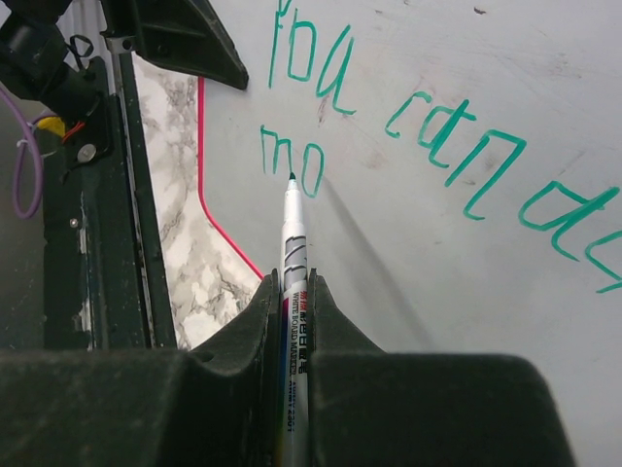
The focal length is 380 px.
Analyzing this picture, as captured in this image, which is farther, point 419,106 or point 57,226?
point 57,226

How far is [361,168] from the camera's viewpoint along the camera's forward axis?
19.8 cm

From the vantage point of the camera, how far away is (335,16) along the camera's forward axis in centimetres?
16.9

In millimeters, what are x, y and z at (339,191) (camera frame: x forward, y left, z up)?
(216, -15, 25)

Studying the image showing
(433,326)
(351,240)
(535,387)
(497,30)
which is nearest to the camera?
(535,387)

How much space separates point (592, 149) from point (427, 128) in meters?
0.060

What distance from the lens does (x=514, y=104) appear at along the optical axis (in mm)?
133

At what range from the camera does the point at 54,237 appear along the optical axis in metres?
0.477

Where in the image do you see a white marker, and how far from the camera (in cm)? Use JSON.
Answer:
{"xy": [294, 282], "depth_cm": 13.1}

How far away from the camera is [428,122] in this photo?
0.160m

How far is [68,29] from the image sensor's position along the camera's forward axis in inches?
25.68

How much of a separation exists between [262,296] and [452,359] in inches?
3.56

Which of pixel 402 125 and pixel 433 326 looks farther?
pixel 433 326

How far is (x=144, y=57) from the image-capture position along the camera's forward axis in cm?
25.6

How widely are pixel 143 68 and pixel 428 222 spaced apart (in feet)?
1.776

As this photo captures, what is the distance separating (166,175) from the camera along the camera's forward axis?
468mm

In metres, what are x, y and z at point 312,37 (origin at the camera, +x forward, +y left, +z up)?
(0.184, 0.001, 0.096)

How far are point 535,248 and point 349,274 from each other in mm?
113
